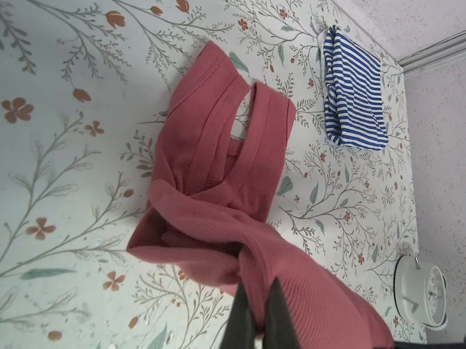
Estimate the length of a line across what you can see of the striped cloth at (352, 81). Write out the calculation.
Real size: about 17.4 cm
Endpoints: (348, 38), (358, 147)
Apparent size = sqrt((358 - 348)^2 + (147 - 38)^2) = 109 px
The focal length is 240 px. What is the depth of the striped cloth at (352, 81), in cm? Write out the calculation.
Distance from the camera = focal length * real size / apparent size = 240 * 17.4 / 109 = 38.3 cm
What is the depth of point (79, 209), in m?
0.18
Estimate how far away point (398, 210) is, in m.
0.50
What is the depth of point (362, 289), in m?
0.38
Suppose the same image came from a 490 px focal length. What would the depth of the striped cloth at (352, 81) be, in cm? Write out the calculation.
Distance from the camera = focal length * real size / apparent size = 490 * 17.4 / 109 = 78.2 cm
